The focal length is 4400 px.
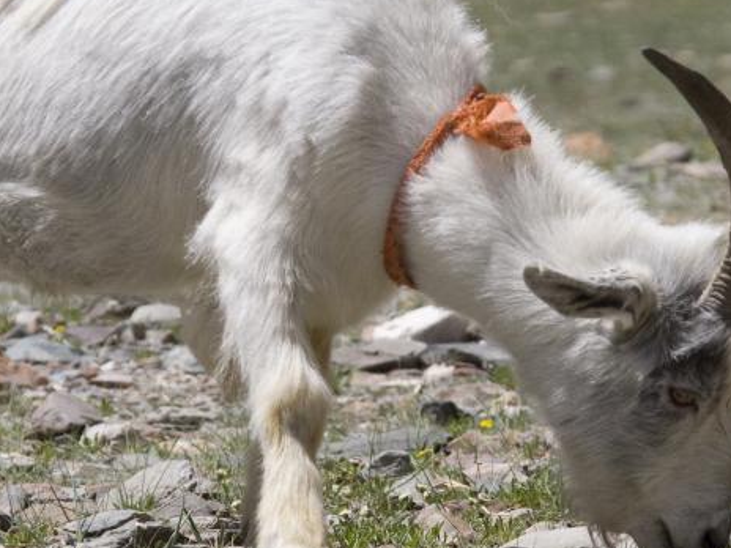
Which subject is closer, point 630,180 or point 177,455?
point 177,455

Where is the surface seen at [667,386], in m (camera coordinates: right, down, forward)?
(0.82, 0.31, 11.96)

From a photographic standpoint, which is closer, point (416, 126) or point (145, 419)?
point (416, 126)

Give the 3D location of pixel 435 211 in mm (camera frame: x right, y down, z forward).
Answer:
(193, -172, 12132)

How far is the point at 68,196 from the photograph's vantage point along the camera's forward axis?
42.2 feet

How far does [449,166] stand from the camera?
12.2 meters

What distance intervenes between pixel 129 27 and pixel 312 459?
1.46 m

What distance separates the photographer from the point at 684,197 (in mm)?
26213

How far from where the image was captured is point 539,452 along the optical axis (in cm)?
1534

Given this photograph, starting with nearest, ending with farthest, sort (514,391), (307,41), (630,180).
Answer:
1. (307,41)
2. (514,391)
3. (630,180)

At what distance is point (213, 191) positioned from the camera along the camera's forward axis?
12367mm

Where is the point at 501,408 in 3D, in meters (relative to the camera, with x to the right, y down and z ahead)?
(0.51, 0.51, 16.56)

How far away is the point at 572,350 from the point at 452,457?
3.21m

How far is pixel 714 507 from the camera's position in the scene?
1199 centimetres

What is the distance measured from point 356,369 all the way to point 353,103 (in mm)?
6416

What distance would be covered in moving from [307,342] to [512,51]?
29801mm

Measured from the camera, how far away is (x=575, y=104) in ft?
117

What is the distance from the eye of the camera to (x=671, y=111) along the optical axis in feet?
114

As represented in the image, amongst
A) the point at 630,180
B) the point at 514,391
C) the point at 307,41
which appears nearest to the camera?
the point at 307,41

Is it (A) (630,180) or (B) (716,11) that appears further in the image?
(B) (716,11)

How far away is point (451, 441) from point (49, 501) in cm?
186

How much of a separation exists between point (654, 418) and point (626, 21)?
35088 mm

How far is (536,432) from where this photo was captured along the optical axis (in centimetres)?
1584
